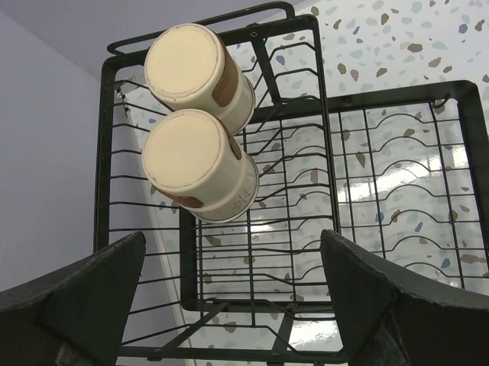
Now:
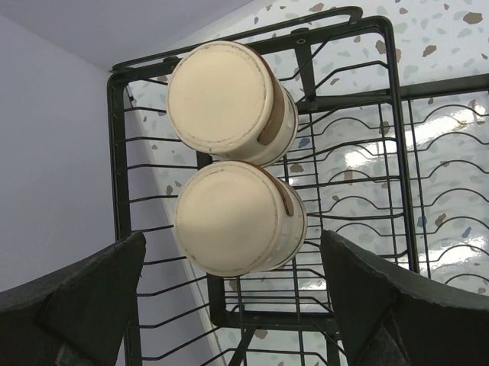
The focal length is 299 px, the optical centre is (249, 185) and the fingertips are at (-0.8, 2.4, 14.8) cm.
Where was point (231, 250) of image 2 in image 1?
[184, 171]
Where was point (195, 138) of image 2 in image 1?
[164, 91]
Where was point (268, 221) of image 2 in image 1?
[213, 147]
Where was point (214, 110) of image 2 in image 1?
[179, 70]
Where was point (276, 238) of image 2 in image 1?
[219, 161]
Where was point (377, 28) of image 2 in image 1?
[307, 23]
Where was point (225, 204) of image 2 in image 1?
[182, 138]
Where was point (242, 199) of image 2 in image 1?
[195, 133]
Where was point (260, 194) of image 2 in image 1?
[209, 128]
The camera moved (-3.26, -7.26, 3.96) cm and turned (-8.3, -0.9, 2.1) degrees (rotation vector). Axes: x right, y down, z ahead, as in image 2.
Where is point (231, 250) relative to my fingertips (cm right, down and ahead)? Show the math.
In image 1: (184, 171)
Lens distortion: small
With the camera's turn undone = (184, 171) rotated by (8.3, 0.9, -2.1) degrees = (187, 129)
Disparity in y = 129 - 250 = -121 px
Pixels from centre = 129 - 185 = -56 px
Depth = (focal length * move down - pixels from centre * move ahead) / disparity = (299 * (-7.26) - (-56) * 3.96) / (-121) = (-2170.74 - (-221.76)) / (-121) = -1948.98 / (-121) = 16.1 cm
Right of the camera = (x - centre x) * depth / focal length = (231 - 249) * 16.1 / 299 = -1.0 cm
Down from the camera = (y - centre y) * depth / focal length = (250 - 185) * 16.1 / 299 = 3.5 cm
Offset = (right, down, depth) - fingertips = (-1.0, 3.5, 16.1) - (-0.8, 2.4, 14.8) = (-0.2, 1.1, 1.3) cm
Between the fingers? maybe
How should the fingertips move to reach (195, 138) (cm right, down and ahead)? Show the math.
In image 1: (164, 91)
Lens distortion: small
With the camera's turn undone = (164, 91) rotated by (8.3, 0.9, -2.1) degrees = (160, 45)
Disparity in y = 45 - 138 = -93 px
Pixels from centre = 45 - 185 = -140 px
Depth = (focal length * move down - pixels from centre * move ahead) / disparity = (299 * (-7.26) - (-140) * 3.96) / (-93) = (-2170.74 - (-554.4)) / (-93) = -1616.34 / (-93) = 17.4 cm
Right of the camera = (x - centre x) * depth / focal length = (195 - 249) * 17.4 / 299 = -3.1 cm
Down from the camera = (y - centre y) * depth / focal length = (138 - 185) * 17.4 / 299 = -2.7 cm
Offset = (right, down, depth) - fingertips = (-3.1, -2.7, 17.4) - (-0.8, 2.4, 14.8) = (-2.3, -5.1, 2.6) cm
Between the fingers? no
